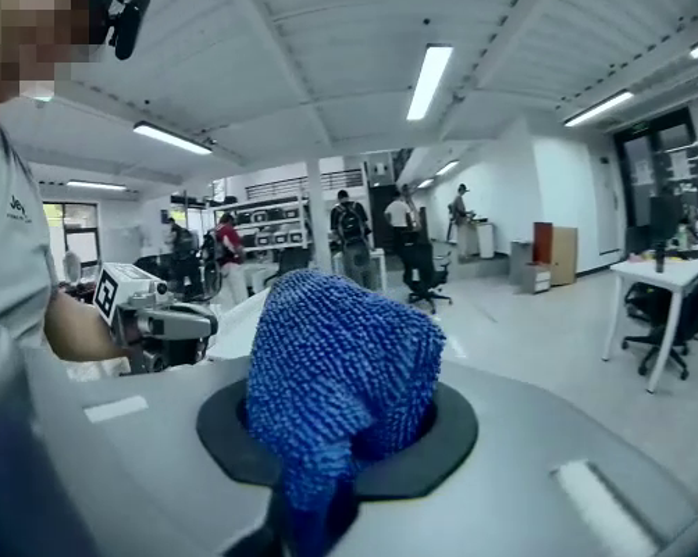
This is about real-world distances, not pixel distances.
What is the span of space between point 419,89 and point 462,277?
3.266 metres

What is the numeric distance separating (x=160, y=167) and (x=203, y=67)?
3.135 metres

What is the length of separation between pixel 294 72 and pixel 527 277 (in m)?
3.832

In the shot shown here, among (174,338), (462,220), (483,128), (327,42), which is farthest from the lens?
(462,220)

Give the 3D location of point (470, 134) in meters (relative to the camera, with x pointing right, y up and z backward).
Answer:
(2.267, 2.529, -2.931)

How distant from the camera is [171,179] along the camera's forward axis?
11.535 feet

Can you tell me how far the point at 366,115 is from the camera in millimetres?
2522

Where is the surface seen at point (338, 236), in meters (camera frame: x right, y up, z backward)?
(-0.141, 0.562, -2.794)

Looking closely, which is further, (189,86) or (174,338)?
(189,86)

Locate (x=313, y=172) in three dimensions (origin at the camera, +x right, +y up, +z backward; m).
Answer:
(-0.675, 1.977, -3.585)

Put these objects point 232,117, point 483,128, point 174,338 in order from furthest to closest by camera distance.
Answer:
point 483,128, point 232,117, point 174,338

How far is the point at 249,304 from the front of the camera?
1.036 metres

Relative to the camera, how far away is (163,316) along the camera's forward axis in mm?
224

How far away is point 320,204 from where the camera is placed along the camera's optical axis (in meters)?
3.729

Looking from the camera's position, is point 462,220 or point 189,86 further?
point 462,220

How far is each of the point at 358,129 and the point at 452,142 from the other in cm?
177.8

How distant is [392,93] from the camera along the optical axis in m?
1.923

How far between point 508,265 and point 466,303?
68.14 inches

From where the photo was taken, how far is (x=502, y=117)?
2331 millimetres

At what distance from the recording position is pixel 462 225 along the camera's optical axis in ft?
13.082

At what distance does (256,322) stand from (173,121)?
2.924 m

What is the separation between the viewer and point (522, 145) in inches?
93.28

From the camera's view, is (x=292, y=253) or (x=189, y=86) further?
(x=292, y=253)
